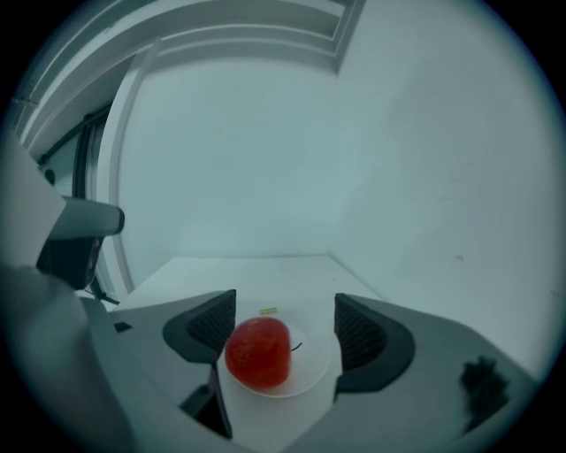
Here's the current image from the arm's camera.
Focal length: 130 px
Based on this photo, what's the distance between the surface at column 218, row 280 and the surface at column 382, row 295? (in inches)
20.0 inches
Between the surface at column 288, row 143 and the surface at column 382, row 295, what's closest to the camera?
The surface at column 382, row 295
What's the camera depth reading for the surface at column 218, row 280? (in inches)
14.8 inches
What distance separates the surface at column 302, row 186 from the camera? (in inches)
19.6 inches
